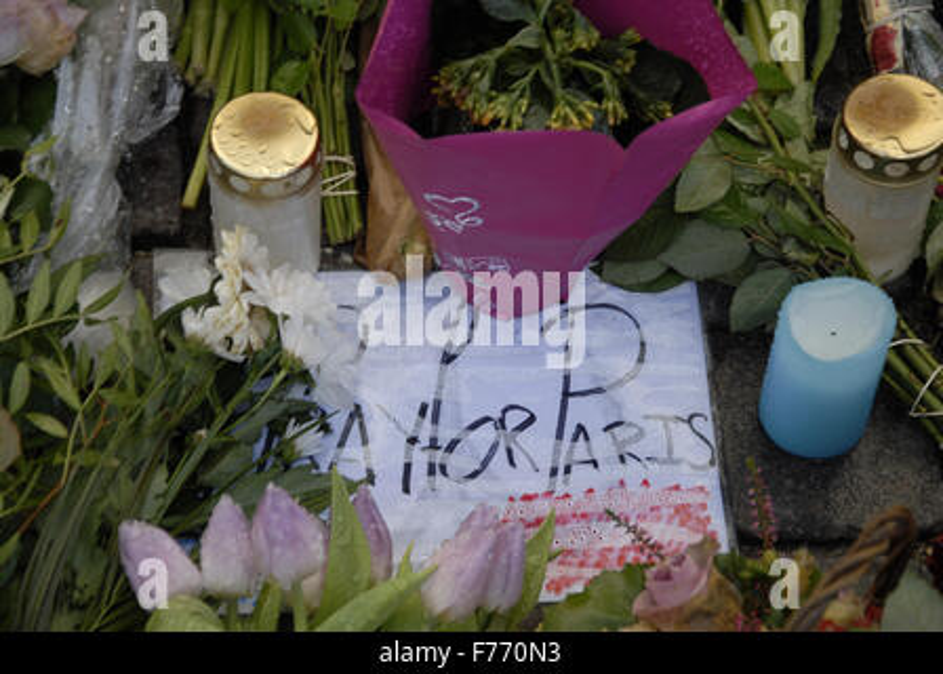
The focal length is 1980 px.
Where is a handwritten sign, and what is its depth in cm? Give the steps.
Pixel: (542, 432)
Edge pixels: (310, 445), (714, 441)
Apparent span = sqrt((714 - 310)^2 + (445 - 441)^2) = 404 px
Actual span ≈ 23.0 cm
Depth = focal length * actual span / apparent span = 1980 * 23.0 / 404 = 112.7 cm
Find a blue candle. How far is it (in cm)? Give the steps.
Pixel: (826, 365)
Edge pixels: (798, 453), (853, 279)
Apparent span = sqrt((853 - 798)^2 + (453 - 279)^2) = 182 px
Actual span ≈ 9.8 cm
Depth = focal length * actual span / apparent span = 1980 * 9.8 / 182 = 106.6 cm
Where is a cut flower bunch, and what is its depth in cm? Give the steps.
Pixel: (335, 569)
Edge pixels: (125, 565), (542, 573)
Apparent span = sqrt((542 - 125)^2 + (573 - 565)^2) = 417 px
Actual span ≈ 18.9 cm
Depth = focal length * actual span / apparent span = 1980 * 18.9 / 417 = 89.7 cm
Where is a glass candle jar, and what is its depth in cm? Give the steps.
Pixel: (268, 175)
Edge pixels: (249, 93), (297, 268)
Apparent span = sqrt((297 - 249)^2 + (268 - 93)^2) = 181 px
Actual span ≈ 10.1 cm
Depth = focal length * actual span / apparent span = 1980 * 10.1 / 181 = 110.5 cm
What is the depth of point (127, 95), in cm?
118.3
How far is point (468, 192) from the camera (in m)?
1.07
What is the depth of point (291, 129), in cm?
110.1
